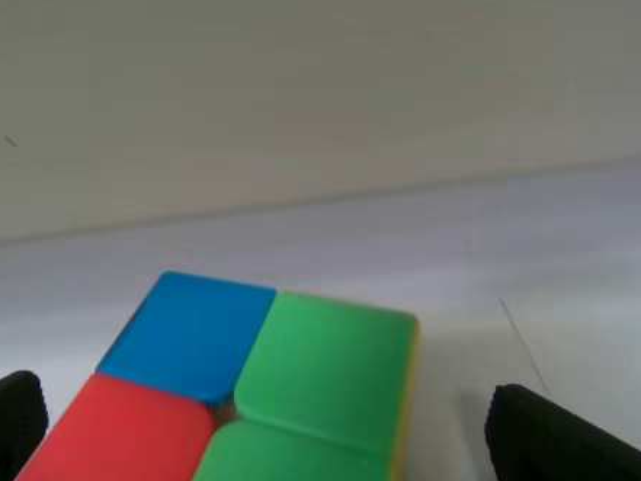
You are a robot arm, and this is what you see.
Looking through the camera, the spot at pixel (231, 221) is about 19.6 cm away.
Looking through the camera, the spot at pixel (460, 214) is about 18.8 cm away.
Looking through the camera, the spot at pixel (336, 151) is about 18.9 cm away.
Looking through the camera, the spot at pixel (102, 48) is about 14.9 cm away.
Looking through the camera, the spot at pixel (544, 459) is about 8.4 cm away.
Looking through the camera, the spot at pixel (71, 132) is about 16.6 cm away.
